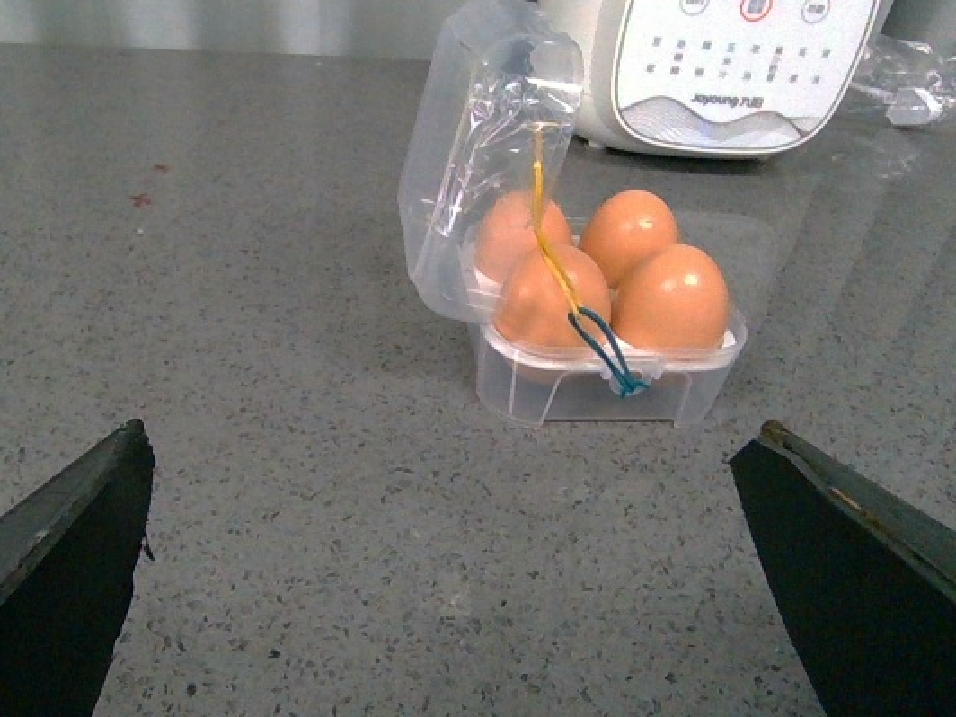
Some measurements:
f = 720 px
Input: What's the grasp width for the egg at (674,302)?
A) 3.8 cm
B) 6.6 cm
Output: A) 3.8 cm
